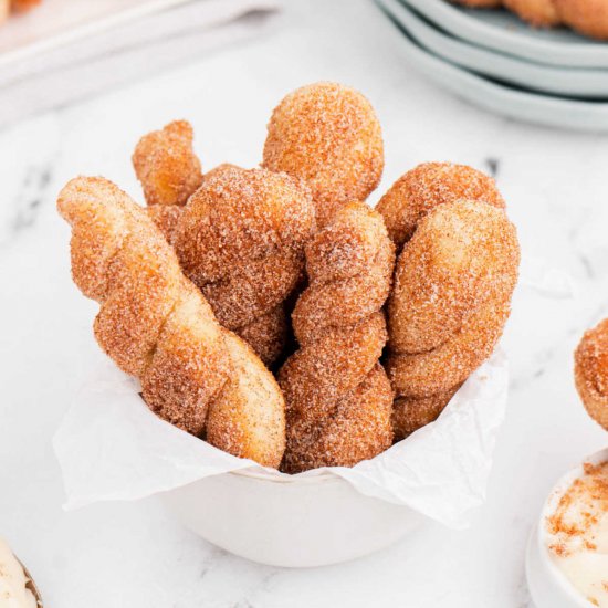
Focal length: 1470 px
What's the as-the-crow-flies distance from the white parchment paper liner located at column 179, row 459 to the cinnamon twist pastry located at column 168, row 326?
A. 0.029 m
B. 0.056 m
B
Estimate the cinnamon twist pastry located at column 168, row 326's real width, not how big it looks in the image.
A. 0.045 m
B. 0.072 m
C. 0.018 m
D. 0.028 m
A
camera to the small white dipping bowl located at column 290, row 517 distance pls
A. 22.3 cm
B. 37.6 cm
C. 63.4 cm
C
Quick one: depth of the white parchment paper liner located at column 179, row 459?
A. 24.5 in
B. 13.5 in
A
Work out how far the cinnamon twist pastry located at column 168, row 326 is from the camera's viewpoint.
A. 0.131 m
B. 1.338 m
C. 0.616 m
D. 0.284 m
C
